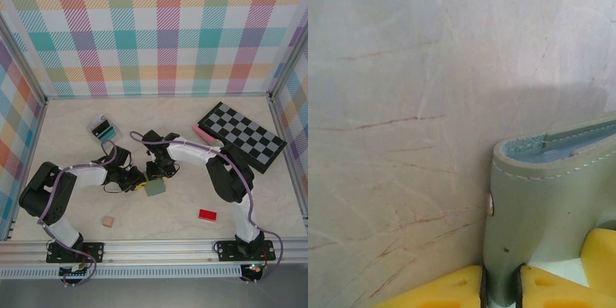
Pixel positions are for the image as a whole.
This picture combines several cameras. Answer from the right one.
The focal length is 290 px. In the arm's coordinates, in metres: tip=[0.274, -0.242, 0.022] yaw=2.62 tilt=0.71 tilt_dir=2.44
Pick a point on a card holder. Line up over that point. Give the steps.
Card holder: at (562, 193)
Going straight down, the gripper lands at: (501, 281)
Gap right in the image ≈ 0.011 m
Gap up in the image ≈ 0.036 m
Image right, in the arm's axes = (cos(yaw), sin(yaw)) = (cos(2.62), sin(2.62)) = (-0.867, 0.498)
Image up, in the arm's axes = (-sin(yaw), cos(yaw)) = (-0.498, -0.867)
Move = gap right × image right + gap up × image up = 0.011 × (-0.867, 0.498) + 0.036 × (-0.498, -0.867) = (-0.027, -0.026) m
Goal = tip + move = (0.274, -0.242) + (-0.027, -0.026) = (0.247, -0.268) m
Distance to move = √((-0.027)² + (-0.026)²) = 0.037 m
Lined up before the move (within 0.02 m)? 0.037 ≥ 0.02, so no
